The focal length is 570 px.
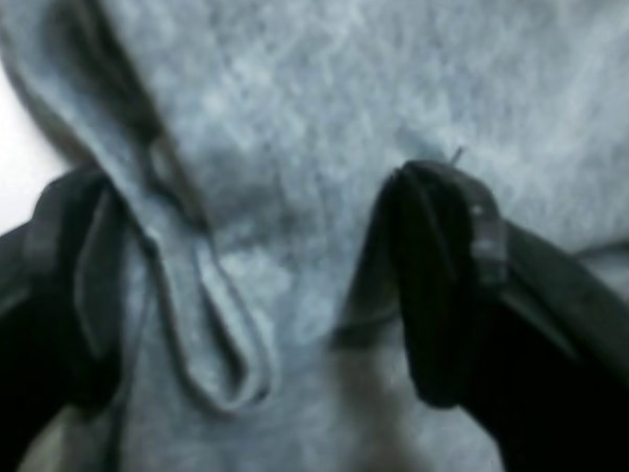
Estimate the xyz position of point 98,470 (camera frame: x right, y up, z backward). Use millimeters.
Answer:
(-40, -43, -100)

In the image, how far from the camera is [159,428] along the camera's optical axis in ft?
0.335

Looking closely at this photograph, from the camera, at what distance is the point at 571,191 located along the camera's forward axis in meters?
0.138

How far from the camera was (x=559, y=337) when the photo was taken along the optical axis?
69mm

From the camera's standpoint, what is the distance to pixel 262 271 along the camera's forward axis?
0.349ft

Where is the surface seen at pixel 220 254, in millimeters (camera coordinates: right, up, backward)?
(-18, -3, -103)

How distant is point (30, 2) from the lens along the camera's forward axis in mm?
93

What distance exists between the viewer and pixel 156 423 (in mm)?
102

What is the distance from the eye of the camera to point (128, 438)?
0.329 feet

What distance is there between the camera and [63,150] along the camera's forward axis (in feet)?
0.323

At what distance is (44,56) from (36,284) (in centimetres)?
4.5

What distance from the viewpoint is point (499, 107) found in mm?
134

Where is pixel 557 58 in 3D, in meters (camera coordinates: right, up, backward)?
(0.058, 0.043, -0.142)
